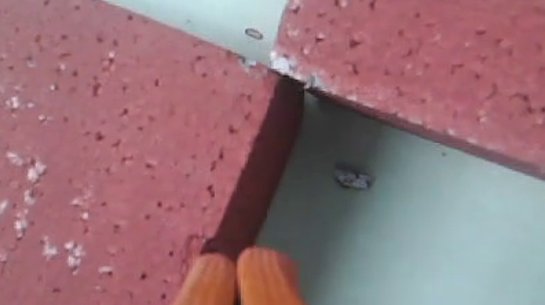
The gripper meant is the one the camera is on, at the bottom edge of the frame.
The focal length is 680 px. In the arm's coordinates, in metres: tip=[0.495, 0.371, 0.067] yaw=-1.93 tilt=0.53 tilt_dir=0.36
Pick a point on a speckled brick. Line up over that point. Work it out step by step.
Speckled brick: at (26, 151)
Where the gripper would land: (337, 242)
Offset right in the picture ≈ -0.069 m
Offset up in the picture ≈ 0.025 m
Picture right, in the arm's axes = (cos(yaw), sin(yaw)) = (cos(-1.93), sin(-1.93)) = (-0.352, -0.936)
Picture up, in the arm's axes = (-sin(yaw), cos(yaw)) = (0.936, -0.352)
Move = offset right × picture right + offset up × picture up = -0.069 × (-0.352, -0.936) + 0.025 × (0.936, -0.352) = (0.048, 0.056) m
New position = tip + move = (0.495, 0.371) + (0.048, 0.056) = (0.543, 0.427) m
Length of the move = √(0.048² + 0.056²) = 0.074 m
Lined up before the move (within 0.02 m)? 0.074 ≥ 0.02, so no
